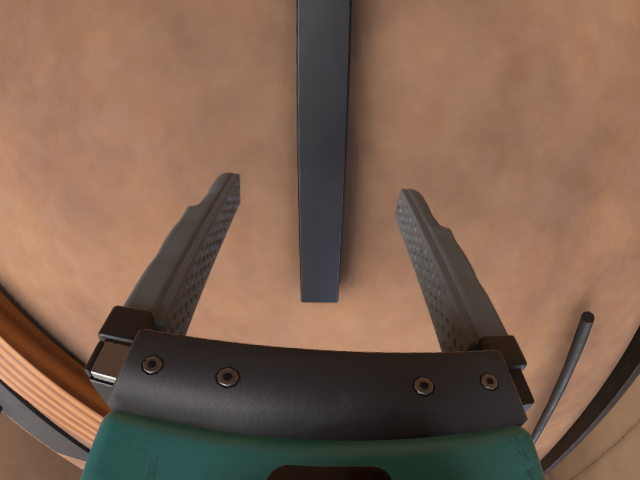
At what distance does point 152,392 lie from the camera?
50 millimetres

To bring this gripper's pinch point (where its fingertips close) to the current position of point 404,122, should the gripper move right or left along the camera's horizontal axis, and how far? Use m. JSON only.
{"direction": "right", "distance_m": 0.065}

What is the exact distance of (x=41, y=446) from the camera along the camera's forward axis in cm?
198.7

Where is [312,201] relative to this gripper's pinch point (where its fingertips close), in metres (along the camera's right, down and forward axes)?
(-0.005, -0.006, 0.081)

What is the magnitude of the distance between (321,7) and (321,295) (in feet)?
0.77

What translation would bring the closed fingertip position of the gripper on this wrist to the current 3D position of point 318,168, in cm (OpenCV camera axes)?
(-0.1, -2.8, 6.6)

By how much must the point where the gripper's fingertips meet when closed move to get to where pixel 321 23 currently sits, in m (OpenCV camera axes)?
(0.001, -0.113, 0.011)

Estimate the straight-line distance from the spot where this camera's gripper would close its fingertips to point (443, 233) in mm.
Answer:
67

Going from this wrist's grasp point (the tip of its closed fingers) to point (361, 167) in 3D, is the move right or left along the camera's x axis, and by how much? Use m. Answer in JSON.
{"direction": "right", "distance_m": 0.033}

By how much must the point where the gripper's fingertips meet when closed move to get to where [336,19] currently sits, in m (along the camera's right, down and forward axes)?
(0.011, -0.115, 0.009)

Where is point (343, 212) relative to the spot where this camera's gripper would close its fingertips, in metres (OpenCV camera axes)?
(0.018, 0.002, 0.087)

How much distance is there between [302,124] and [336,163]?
0.04m

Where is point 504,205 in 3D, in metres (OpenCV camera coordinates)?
(0.172, -0.032, 0.275)

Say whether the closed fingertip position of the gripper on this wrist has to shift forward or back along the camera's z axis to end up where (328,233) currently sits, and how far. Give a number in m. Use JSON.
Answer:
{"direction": "forward", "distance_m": 0.097}

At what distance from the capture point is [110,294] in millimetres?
341

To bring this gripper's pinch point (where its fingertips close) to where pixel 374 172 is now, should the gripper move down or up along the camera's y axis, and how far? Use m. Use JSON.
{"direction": "up", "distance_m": 0.031}

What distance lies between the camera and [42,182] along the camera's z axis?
258 millimetres

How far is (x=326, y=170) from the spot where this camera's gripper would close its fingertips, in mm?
72

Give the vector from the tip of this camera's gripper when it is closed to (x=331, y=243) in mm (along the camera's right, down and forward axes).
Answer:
(10, 26, 102)

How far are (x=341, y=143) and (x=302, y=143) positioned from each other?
27 millimetres
